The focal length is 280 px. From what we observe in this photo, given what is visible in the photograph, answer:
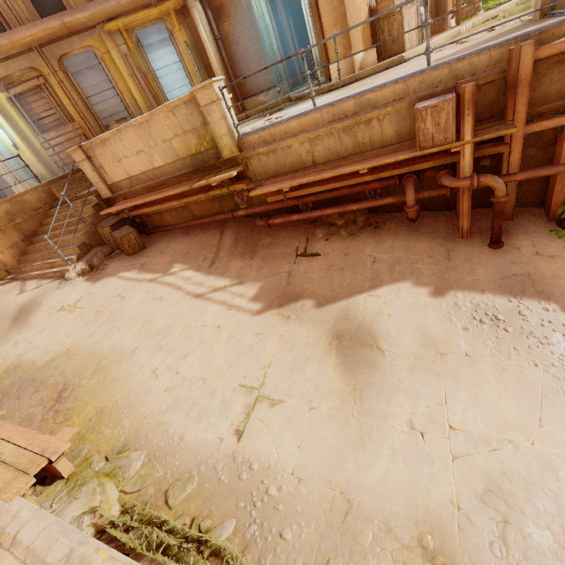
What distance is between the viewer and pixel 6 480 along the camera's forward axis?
11.3 ft

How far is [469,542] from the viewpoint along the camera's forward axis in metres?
2.65

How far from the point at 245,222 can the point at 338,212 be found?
2.56 metres

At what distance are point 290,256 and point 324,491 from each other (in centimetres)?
456

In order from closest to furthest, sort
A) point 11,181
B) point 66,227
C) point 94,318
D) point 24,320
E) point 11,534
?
point 11,534 < point 94,318 < point 24,320 < point 66,227 < point 11,181

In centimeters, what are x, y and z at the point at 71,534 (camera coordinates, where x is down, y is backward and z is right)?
(237, -265, -199)

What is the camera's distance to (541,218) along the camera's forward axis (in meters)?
5.29

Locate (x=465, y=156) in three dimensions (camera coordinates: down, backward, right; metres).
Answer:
(-2.07, -4.64, 3.01)

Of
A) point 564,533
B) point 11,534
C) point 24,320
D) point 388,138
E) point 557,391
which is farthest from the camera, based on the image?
point 24,320

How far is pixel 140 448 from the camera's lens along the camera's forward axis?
3986mm

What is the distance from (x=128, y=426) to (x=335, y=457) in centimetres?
312

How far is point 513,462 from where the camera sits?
3.09 m

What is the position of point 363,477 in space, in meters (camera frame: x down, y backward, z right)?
(2.22, -3.22, 0.92)

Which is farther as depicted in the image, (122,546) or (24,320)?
(24,320)

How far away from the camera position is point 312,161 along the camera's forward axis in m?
6.16

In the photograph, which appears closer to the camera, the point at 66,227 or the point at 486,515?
the point at 486,515

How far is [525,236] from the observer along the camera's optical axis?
5176mm

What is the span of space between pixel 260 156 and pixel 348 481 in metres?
6.20

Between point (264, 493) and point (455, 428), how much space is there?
2.42 meters

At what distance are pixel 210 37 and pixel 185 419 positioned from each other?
13.6m

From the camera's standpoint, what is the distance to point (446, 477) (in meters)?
3.09

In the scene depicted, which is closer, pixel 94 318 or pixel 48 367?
pixel 48 367

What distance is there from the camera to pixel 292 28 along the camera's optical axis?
16.4 m
